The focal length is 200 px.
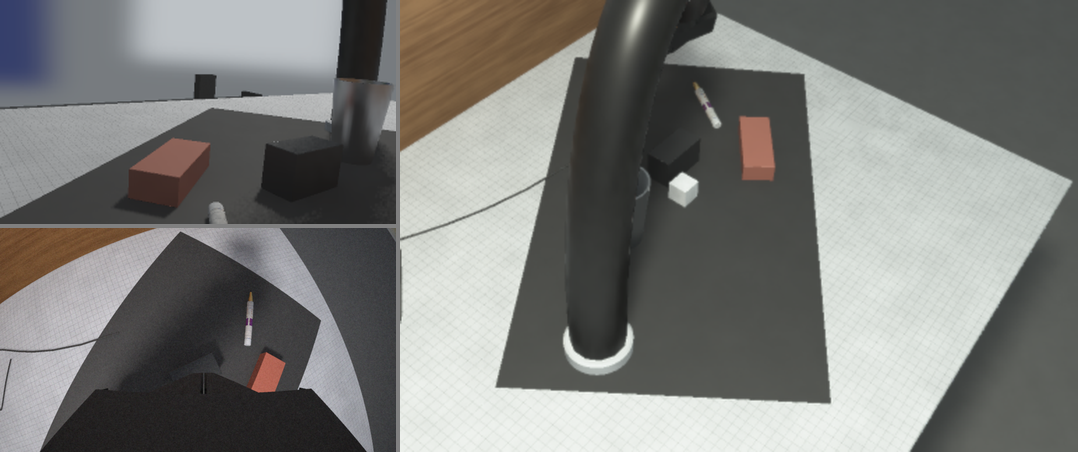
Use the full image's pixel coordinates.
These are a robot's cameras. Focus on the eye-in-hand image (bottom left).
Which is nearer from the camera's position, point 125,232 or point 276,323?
point 276,323

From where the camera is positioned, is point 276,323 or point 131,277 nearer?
point 131,277

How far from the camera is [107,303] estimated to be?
15.16 inches

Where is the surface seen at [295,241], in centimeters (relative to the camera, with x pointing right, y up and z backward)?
(87.1, 87.9, -151.2)

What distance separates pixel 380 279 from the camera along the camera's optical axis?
1697mm

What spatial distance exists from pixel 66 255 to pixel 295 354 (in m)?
0.680

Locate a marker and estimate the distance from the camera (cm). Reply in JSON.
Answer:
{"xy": [249, 320], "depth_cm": 40.7}

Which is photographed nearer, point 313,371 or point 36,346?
point 36,346

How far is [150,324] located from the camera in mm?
389

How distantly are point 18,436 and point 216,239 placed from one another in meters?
0.669

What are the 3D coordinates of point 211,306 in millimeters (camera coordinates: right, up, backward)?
(28, 70, -415)

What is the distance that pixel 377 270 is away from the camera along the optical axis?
5.654ft

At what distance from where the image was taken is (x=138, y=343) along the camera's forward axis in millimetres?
378

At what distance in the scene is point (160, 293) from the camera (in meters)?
0.405

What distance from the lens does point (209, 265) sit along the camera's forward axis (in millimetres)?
436

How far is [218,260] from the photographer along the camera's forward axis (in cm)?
44.3

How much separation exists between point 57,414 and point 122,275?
328 millimetres

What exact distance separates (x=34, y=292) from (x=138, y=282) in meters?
0.270

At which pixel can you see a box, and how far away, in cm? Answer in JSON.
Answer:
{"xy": [197, 366], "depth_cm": 33.5}

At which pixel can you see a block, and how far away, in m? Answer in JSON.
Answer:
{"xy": [266, 373], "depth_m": 0.372}
